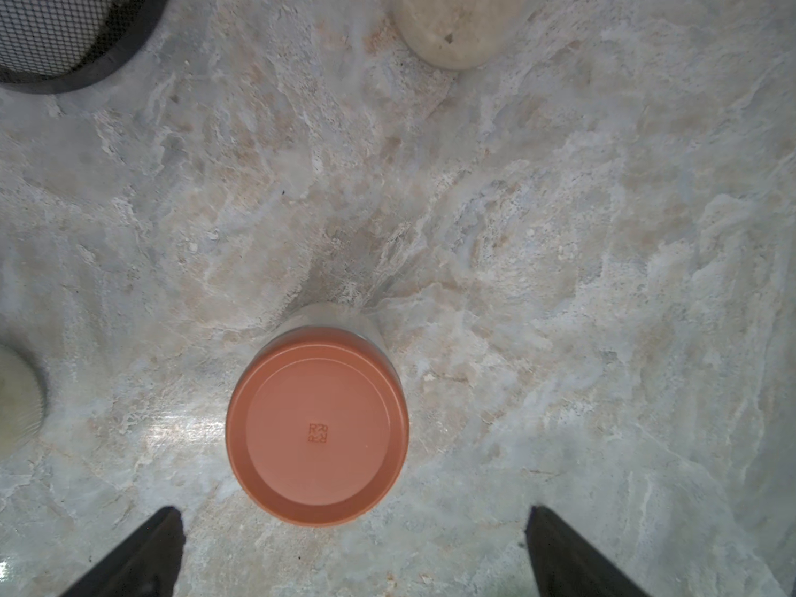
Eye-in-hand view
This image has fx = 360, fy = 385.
Determine the left-right offset of the red-lidded jar at (316, 425) from the fingertips. Measure in inches.
Answer:
To be in line with the red-lidded jar at (316, 425), the fingertips should slide 0.8 in left.
Along the gripper's pointing direction, how far is the fingertip plane from the red-lidded jar at (316, 425)? Measure in inches.
Answer:
To be level with the red-lidded jar at (316, 425), the gripper must still advance 2.1 in.
